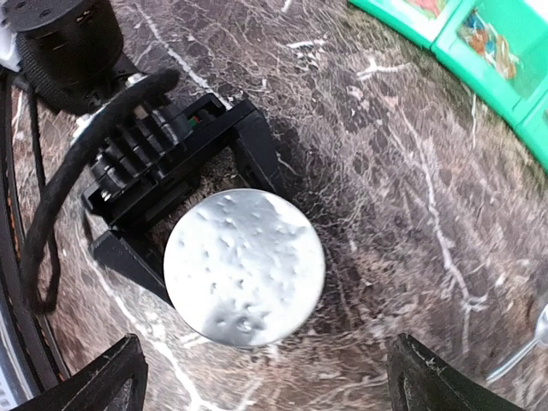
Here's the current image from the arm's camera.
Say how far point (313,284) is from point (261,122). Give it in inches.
approx. 4 inches
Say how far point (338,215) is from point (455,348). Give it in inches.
approx. 6 inches
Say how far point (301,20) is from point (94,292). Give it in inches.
approx. 13 inches
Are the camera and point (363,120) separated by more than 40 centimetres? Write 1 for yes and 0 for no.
0
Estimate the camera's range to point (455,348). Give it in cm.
approx. 20 centimetres
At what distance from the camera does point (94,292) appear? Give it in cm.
approx. 20 centimetres
